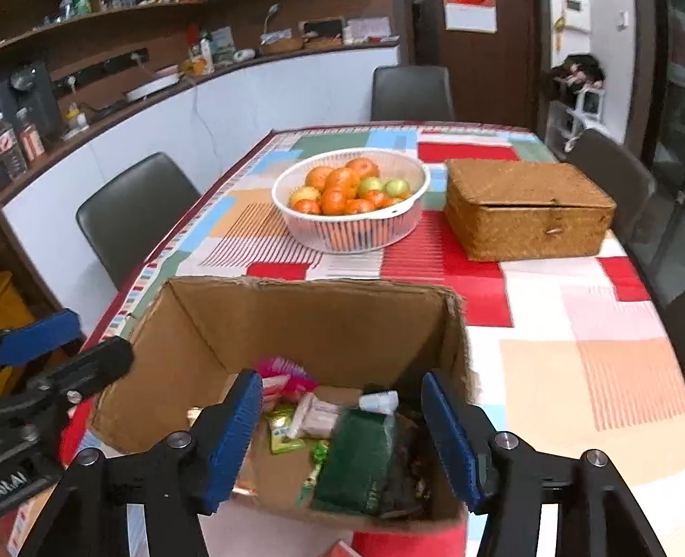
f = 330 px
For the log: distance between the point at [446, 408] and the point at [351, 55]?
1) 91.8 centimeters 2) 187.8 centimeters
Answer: 2)
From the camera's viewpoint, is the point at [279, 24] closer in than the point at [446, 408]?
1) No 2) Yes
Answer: 1)
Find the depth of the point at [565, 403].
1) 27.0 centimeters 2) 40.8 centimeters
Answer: 1)
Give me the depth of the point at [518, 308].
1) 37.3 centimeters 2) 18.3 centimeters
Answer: 1)
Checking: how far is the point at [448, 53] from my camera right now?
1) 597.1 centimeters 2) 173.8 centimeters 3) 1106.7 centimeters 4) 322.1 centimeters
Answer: 2)
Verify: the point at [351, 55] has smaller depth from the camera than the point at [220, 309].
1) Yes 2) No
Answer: 2)
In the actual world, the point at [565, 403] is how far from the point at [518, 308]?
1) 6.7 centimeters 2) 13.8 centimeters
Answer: 2)
